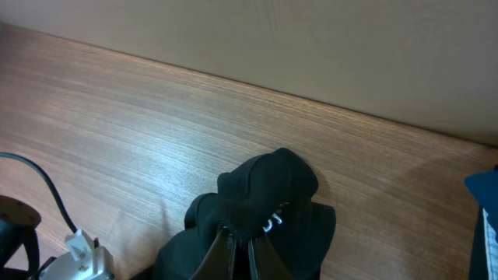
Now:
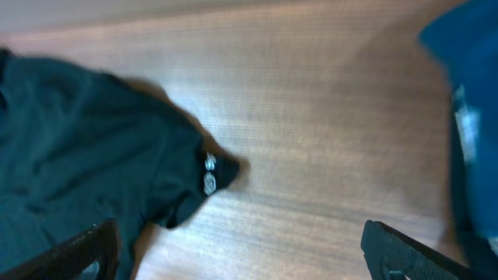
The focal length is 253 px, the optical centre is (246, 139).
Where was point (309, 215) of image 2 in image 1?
out of view
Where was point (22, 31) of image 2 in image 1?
[134, 55]
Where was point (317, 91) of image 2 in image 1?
[373, 189]
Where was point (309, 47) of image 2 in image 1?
[373, 154]
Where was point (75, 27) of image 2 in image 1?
[182, 68]
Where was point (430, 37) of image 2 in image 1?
[474, 185]
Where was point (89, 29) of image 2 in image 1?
[194, 75]
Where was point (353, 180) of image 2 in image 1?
[389, 267]
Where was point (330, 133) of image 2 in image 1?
[377, 224]
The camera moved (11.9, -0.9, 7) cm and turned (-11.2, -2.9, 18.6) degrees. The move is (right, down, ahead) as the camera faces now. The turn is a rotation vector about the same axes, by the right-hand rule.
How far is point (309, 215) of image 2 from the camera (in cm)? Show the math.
In image 1: out of view, so can't triangulate
Depth by eye: about 26.4 cm
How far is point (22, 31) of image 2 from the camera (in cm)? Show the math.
In image 1: (134, 55)
Lens distortion: small
Corrected for the turn = (134, 55) rotated by (11.2, 2.9, -18.6) degrees = (111, 41)
Disparity in x = 111 - 22 = 89 px
Pixels from centre = 111 - 246 = -135 px
Depth = (focal length * move right - pixels from centre * move ahead) / disparity = (253 * 11.9 - (-135) * 7) / 89 = (3010.7 - (-945)) / 89 = 3955.7 / 89 = 44.4 cm
